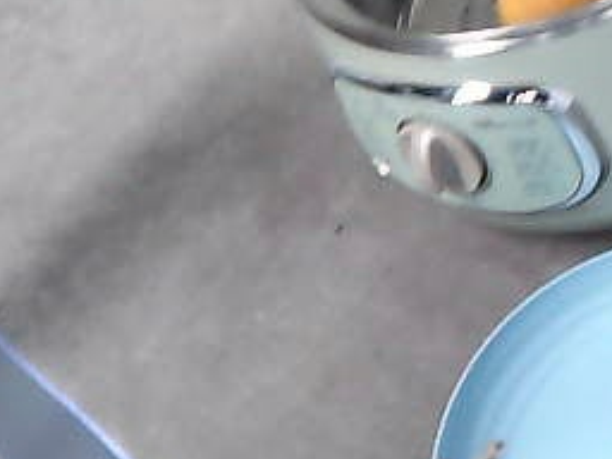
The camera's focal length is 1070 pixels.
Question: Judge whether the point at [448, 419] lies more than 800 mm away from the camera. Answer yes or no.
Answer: no

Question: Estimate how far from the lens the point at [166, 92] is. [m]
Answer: 0.691

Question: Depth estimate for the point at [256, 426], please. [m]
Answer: 0.505

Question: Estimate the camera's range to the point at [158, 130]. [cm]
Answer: 67.2

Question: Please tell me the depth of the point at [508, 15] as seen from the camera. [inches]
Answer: 17.8

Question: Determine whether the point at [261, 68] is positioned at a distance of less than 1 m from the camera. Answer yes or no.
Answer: yes

